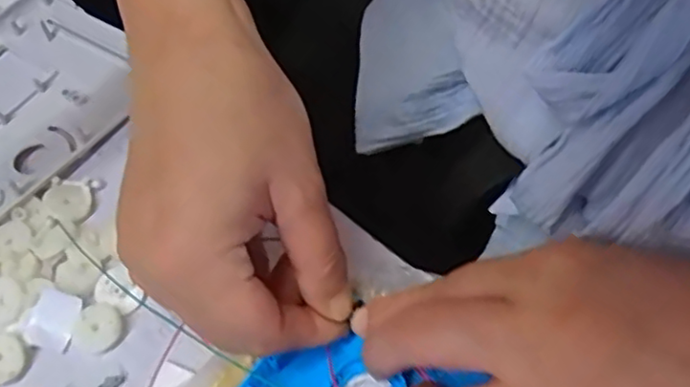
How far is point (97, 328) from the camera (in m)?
0.300
